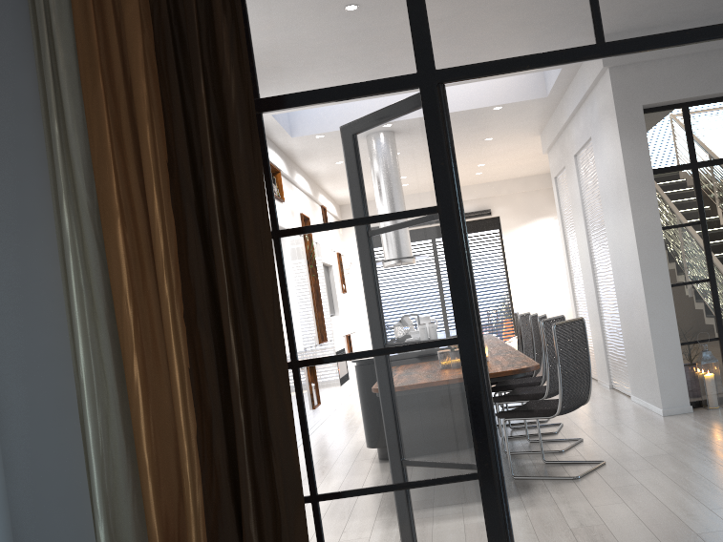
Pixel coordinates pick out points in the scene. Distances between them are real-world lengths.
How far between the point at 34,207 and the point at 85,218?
24cm

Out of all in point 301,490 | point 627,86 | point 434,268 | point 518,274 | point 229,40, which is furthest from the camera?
point 518,274

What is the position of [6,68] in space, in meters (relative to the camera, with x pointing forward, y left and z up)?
(3.23, 1.32, 0.76)

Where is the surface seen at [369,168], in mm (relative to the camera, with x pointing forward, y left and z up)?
(3306, -31, 400)

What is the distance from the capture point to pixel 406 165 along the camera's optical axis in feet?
10.8

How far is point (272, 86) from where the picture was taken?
335 cm

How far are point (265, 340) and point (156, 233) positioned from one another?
0.55 meters

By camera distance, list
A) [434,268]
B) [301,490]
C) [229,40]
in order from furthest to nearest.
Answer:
[434,268] > [229,40] > [301,490]

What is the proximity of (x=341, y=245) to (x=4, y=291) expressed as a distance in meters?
1.26

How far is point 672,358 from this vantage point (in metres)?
7.20

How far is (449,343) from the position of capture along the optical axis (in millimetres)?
3244

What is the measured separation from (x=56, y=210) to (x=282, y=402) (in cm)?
110

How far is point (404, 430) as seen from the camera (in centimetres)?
325

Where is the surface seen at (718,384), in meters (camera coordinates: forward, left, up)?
(7.15, -3.07, -0.97)

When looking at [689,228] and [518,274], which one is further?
[518,274]

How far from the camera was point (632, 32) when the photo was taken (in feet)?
10.6

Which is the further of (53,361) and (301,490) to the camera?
(53,361)

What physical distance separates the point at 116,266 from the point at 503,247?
13.3m

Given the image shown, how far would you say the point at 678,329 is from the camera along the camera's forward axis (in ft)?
24.3

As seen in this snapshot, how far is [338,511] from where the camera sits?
3265mm

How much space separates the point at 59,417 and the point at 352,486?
3.67ft

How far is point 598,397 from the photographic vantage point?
8978 millimetres

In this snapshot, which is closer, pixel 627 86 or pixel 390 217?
pixel 390 217
